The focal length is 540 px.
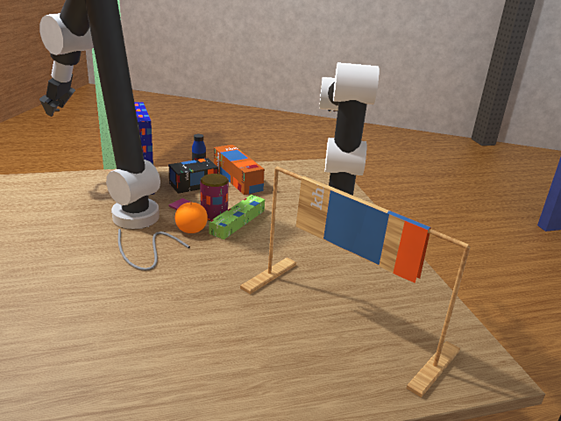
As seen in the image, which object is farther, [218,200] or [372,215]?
[218,200]

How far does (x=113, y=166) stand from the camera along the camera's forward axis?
2.488 meters

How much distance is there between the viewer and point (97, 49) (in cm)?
121.2

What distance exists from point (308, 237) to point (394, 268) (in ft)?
1.457

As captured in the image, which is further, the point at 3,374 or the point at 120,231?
the point at 120,231

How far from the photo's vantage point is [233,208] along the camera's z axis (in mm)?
1426

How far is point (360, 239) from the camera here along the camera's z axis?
3.297 feet

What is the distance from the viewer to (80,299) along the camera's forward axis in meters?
1.113

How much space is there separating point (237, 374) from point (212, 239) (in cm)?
45.8

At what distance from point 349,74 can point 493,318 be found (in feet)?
5.191

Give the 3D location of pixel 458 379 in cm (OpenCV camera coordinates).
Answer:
(32.7, 31.1, 98.6)

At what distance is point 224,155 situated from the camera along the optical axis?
164.5 cm

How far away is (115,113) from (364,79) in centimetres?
59.1

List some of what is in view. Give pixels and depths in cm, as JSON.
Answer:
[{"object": "box", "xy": [237, 217], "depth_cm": 138.6}, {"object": "can", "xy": [214, 195], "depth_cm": 139.2}]

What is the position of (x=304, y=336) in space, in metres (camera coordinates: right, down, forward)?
(0.048, 0.249, 1.060)

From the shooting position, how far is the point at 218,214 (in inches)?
56.01

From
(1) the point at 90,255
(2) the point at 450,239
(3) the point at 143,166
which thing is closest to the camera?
(2) the point at 450,239

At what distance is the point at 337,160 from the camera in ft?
4.465
